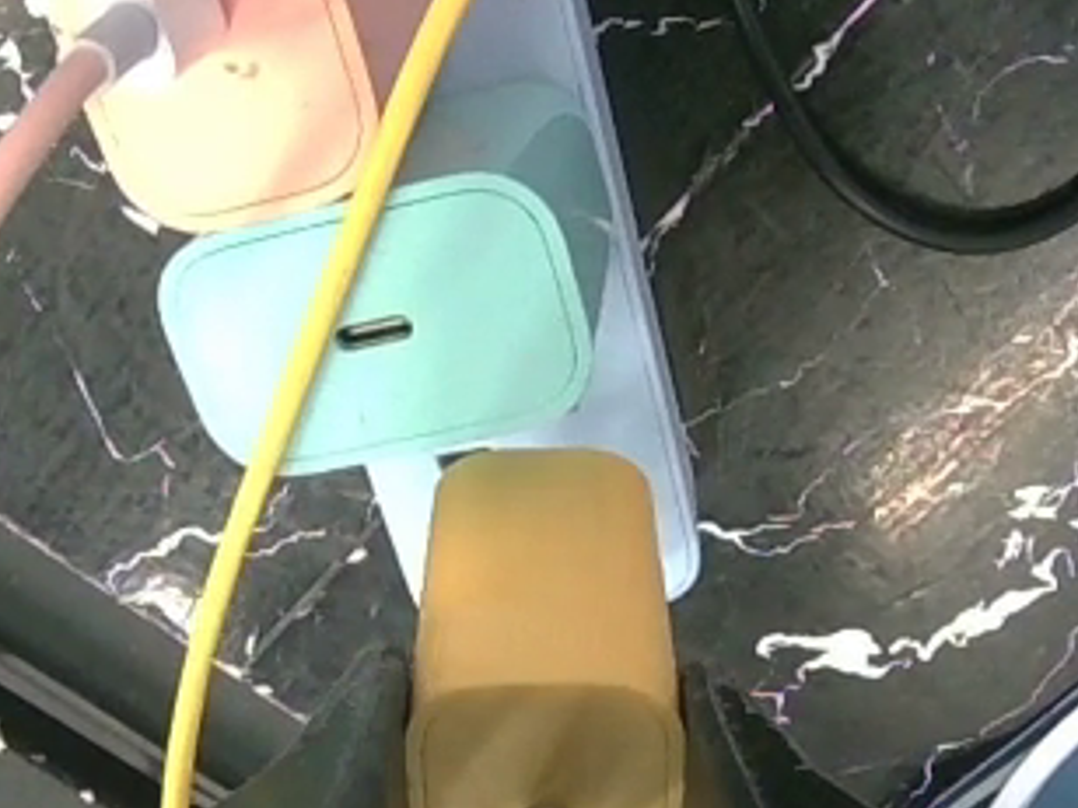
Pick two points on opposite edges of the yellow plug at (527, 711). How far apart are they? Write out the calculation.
Physical span: about 2.5 cm
Edges: (414, 711), (677, 711)
Span in pixels = 677 - 414 = 263 px
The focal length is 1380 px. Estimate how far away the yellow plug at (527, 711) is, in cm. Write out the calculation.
Distance from the camera = focal length * physical span / span in pixels = 1380 * 2.5 / 263 = 13.1 cm
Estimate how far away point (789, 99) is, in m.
0.19
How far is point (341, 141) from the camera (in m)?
0.13
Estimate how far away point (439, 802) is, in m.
0.13
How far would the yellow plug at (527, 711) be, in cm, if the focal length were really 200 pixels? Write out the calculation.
Distance from the camera = focal length * physical span / span in pixels = 200 * 2.5 / 263 = 1.9 cm
